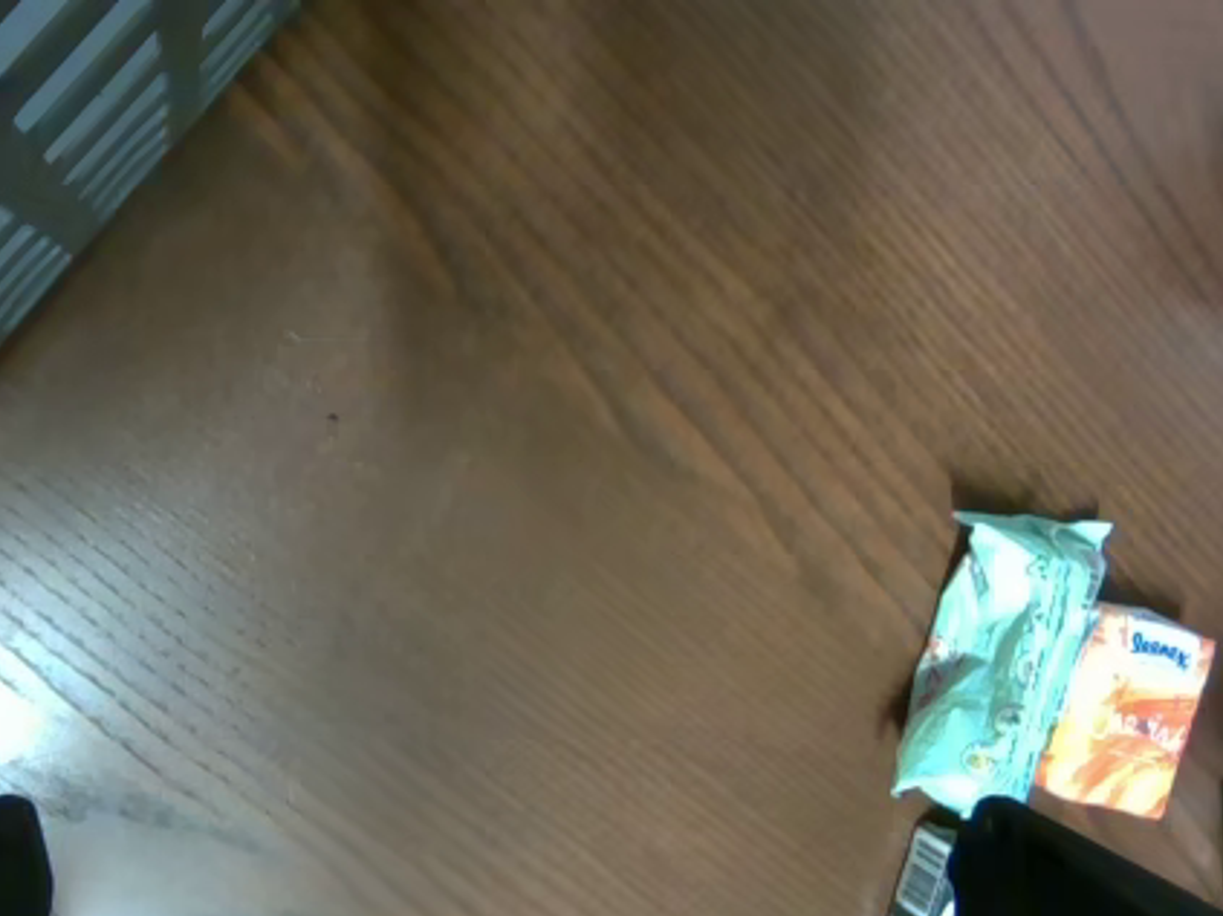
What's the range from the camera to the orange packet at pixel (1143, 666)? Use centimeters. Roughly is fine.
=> From the viewpoint of this photo, the orange packet at pixel (1143, 666) is 35 centimeters away.
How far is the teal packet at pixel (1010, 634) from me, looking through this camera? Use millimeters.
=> The camera is separated from the teal packet at pixel (1010, 634) by 331 millimeters.
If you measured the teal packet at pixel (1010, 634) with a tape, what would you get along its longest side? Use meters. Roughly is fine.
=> The maximum extent of the teal packet at pixel (1010, 634) is roughly 0.11 meters.
